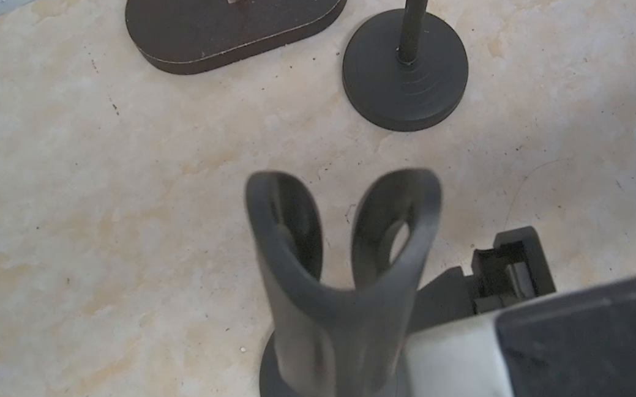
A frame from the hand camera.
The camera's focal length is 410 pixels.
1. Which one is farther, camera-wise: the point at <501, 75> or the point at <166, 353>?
point at <501, 75>
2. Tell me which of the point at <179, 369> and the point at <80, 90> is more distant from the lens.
point at <80, 90>
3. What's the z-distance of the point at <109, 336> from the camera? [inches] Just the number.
13.1
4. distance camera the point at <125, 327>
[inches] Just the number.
13.2
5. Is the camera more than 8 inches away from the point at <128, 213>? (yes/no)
yes
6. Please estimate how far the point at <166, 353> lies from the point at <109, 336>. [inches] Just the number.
2.0
